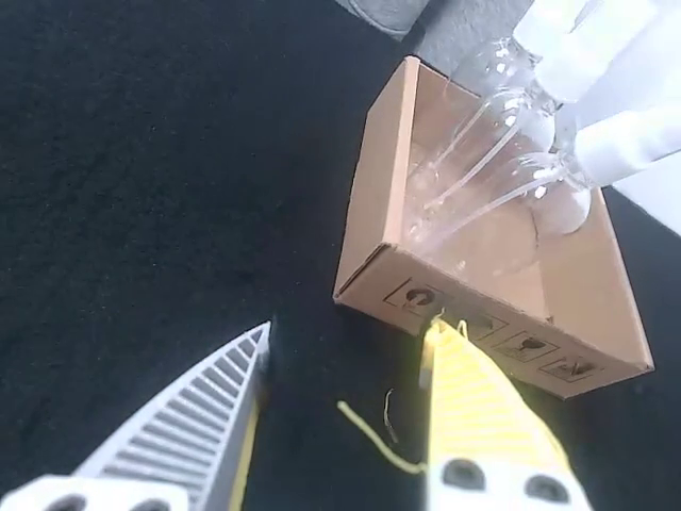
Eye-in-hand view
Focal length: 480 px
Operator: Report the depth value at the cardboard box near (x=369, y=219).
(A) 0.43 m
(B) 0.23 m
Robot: B
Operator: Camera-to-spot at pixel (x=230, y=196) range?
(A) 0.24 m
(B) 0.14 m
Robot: A
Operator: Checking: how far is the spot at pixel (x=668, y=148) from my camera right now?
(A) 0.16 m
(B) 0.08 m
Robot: A
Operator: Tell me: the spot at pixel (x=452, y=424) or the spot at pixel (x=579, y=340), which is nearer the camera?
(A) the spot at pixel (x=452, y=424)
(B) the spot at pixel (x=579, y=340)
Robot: A
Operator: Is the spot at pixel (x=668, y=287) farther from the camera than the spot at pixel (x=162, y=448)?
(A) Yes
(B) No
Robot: A
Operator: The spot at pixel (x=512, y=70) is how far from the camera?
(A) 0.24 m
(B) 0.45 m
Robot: A
